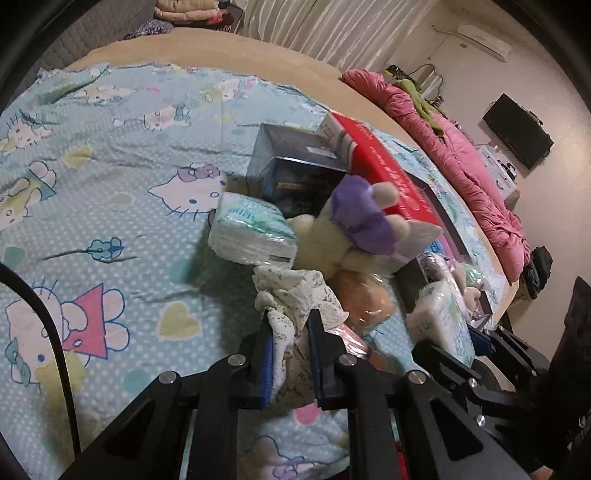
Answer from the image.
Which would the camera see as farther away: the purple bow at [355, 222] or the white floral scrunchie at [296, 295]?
The purple bow is deeper.
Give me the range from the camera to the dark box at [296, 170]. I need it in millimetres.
Its depth is about 176 mm.
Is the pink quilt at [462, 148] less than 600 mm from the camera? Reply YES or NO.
NO.
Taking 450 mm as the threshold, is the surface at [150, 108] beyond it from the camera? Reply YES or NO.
NO.
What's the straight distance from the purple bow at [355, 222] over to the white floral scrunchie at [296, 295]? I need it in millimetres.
67 mm
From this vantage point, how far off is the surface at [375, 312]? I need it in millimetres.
Approximately 167 mm.
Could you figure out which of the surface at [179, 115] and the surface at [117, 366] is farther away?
The surface at [179, 115] is deeper.
